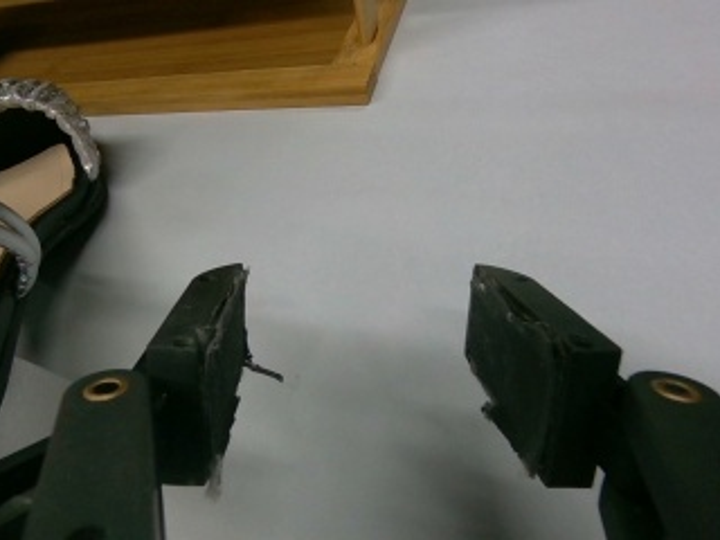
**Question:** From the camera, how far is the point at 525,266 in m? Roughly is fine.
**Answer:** Maybe 0.15 metres.

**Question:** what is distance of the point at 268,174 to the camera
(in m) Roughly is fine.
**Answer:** I'd estimate 0.20 metres.

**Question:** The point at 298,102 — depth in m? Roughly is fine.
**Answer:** Depth: 0.22 metres.

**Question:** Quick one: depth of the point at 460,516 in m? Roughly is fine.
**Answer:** Close to 0.11 metres.

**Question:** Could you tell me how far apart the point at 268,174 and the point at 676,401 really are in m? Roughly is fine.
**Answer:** I'd say 0.16 metres.

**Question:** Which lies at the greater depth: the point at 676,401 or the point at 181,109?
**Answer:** Farther: the point at 181,109

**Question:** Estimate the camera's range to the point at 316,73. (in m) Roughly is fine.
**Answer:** Around 0.22 metres.

